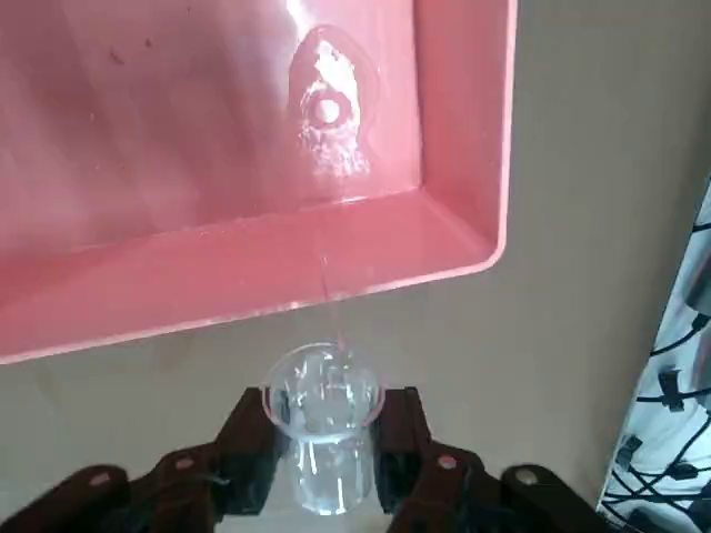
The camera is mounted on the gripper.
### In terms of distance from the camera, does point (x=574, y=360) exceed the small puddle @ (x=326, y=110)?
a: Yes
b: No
a

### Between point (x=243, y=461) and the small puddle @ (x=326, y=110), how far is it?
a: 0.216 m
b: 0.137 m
a

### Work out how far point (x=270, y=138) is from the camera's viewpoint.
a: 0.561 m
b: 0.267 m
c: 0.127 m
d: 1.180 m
b

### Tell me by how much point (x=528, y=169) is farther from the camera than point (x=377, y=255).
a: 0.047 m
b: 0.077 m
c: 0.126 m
b

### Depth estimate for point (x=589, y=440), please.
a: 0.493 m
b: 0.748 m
a

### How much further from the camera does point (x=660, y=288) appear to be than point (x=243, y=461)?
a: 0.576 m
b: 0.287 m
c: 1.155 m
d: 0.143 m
b

